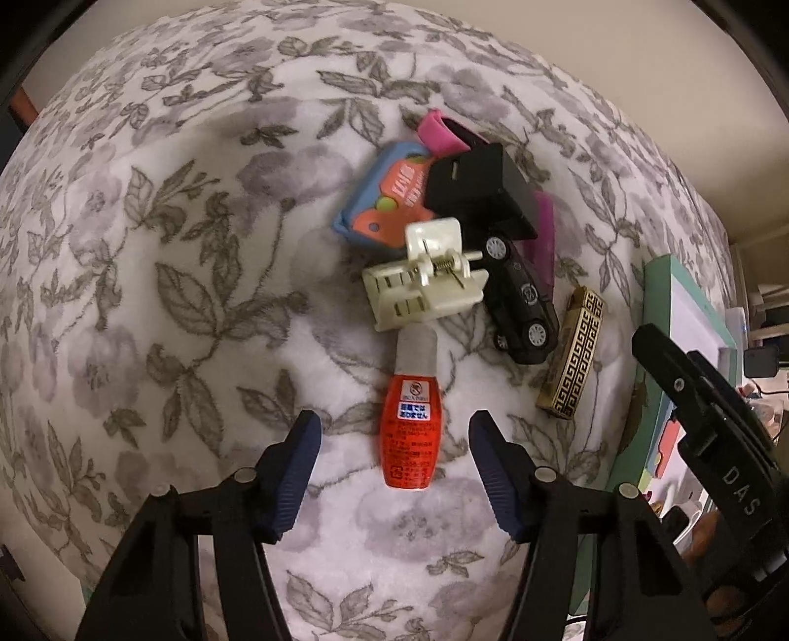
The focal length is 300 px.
Operator: Starting at the cream plastic block at x=428, y=286 in the picture, would you move down or up to reach the red glue bottle?
Robot: down
Operator: Does the red glue bottle measure under 6 cm across? Return a boolean.
Robot: true
